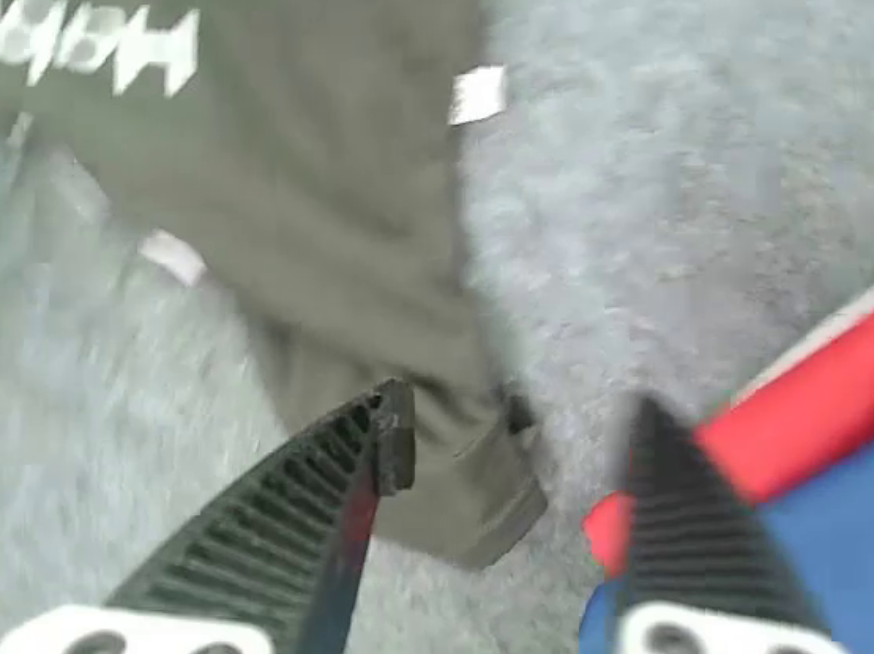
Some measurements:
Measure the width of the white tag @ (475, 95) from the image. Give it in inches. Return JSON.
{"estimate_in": 0.7}
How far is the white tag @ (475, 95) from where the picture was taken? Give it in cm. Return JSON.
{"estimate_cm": 24.2}
